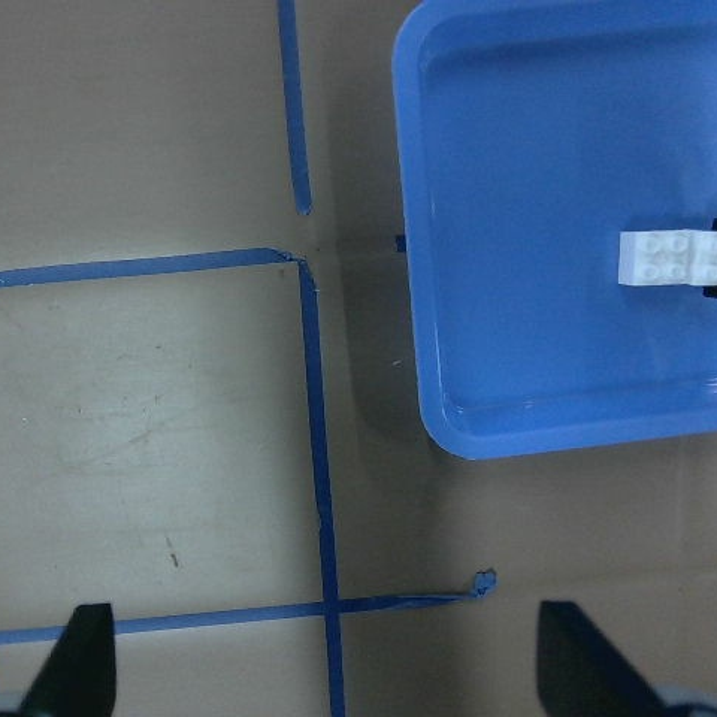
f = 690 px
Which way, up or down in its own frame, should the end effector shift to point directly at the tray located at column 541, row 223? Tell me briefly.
Move up.
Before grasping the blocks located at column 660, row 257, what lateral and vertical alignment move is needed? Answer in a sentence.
The alignment correction needed for the blocks located at column 660, row 257 in the gripper frame is 213 mm to the right and 90 mm up.
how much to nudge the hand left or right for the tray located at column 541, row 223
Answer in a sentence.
The off-center distance of the tray located at column 541, row 223 from the gripper centerline is 148 mm to the right.
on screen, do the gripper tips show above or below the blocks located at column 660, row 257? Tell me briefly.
The gripper tips appear below the blocks located at column 660, row 257 in the frame.
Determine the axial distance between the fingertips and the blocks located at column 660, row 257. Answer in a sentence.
Counting only the direction the gripper points, the blocks located at column 660, row 257 are ahead of the jaw tips by 261 mm.
